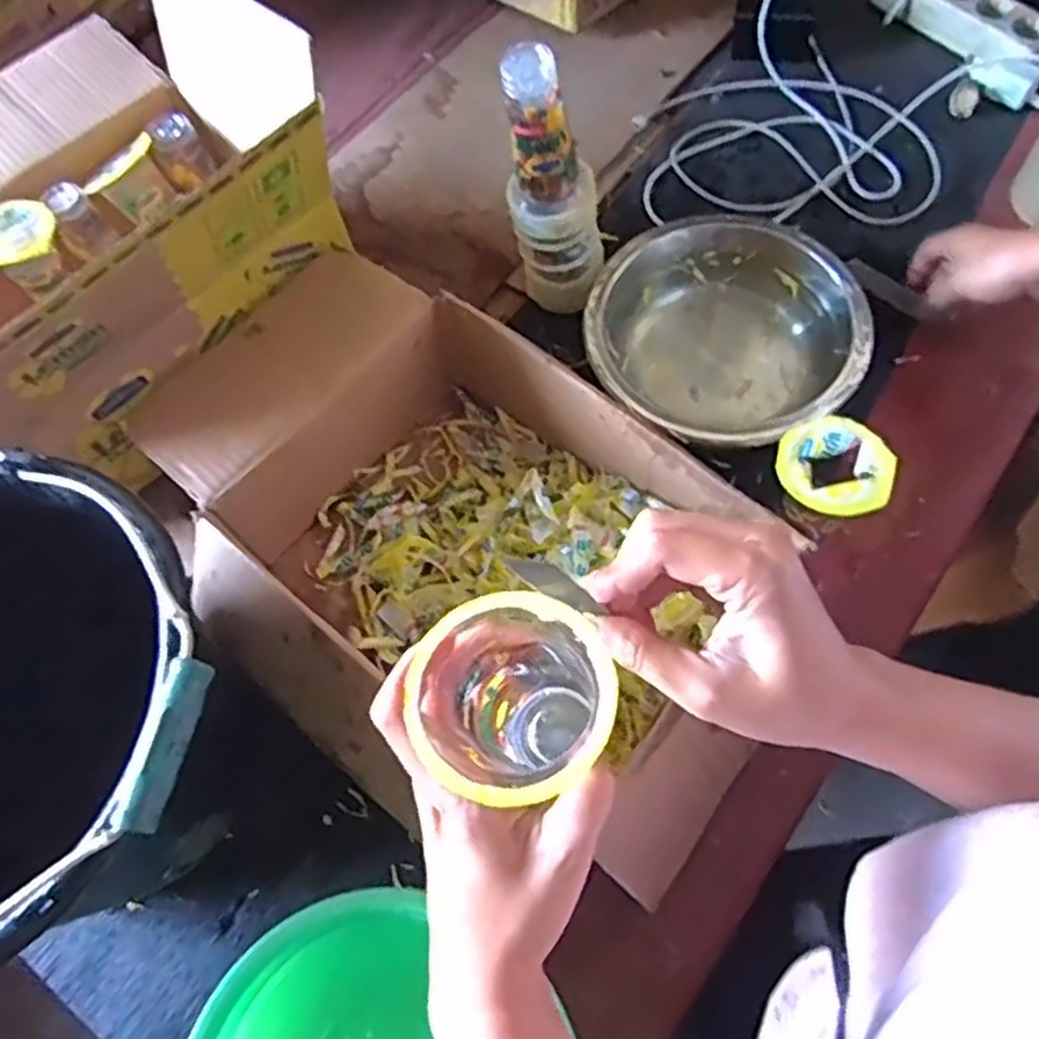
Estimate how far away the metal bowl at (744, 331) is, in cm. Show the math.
Edge pixels: (581, 331), (874, 331)
Actual size ≈ 24.6 cm
Apparent size = 874 − 581 = 293 px
Focal length ≈ 820 px
Distance = focal length × actual size / apparent size = 820 × 24.6 / 293 = 68.8 cm
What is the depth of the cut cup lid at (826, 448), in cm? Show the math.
Edge pixels: (774, 467), (898, 467)
Actual size ≈ 8.5 cm
Apparent size = 898 − 774 = 124 px
Distance = focal length × actual size / apparent size = 820 × 8.5 / 124 = 56.2 cm
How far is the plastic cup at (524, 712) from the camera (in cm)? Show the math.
Edge pixels: (511, 590), (511, 809)
Actual size ≈ 9.1 cm
Apparent size = 809 − 590 = 219 px
Distance = focal length × actual size / apparent size = 820 × 9.1 / 219 = 34.1 cm
